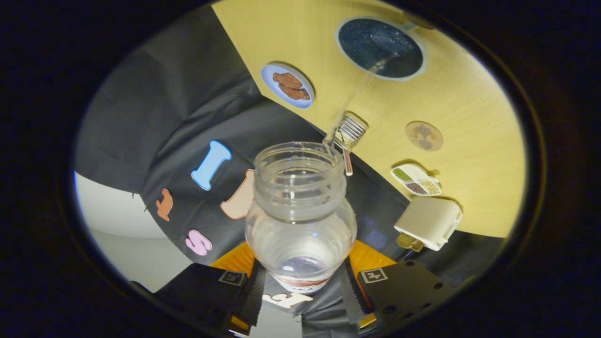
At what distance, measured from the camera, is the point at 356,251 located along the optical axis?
0.330ft

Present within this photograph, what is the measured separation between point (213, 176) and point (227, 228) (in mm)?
338

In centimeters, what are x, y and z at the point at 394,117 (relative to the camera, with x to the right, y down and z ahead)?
(20.0, -14.7, 27.5)

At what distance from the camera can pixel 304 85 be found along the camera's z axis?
345mm

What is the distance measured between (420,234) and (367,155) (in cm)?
39.1

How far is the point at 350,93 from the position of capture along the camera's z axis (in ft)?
1.003

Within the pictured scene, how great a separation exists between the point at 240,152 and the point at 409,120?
72.7 centimetres

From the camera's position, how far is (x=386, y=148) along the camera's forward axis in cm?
42.2

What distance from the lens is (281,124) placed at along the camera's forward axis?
0.725 m

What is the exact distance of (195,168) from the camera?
2.475 feet

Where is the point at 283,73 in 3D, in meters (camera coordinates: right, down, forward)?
(-0.057, -0.331, 0.346)

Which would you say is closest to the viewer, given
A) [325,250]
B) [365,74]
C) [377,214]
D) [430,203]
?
[325,250]

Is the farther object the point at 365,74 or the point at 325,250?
the point at 365,74

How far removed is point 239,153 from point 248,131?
139 mm

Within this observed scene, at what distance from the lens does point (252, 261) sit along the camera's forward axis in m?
0.088

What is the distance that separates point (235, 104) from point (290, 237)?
3.012 feet

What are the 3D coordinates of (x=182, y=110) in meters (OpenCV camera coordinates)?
(-0.748, -0.461, 0.642)

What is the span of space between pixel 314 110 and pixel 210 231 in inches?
35.82

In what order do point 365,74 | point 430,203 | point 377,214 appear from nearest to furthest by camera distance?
point 365,74
point 430,203
point 377,214

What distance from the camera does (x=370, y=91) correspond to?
255 mm

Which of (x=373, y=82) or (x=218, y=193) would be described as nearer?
(x=373, y=82)

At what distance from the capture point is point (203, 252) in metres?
0.729

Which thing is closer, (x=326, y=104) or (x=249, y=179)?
(x=326, y=104)
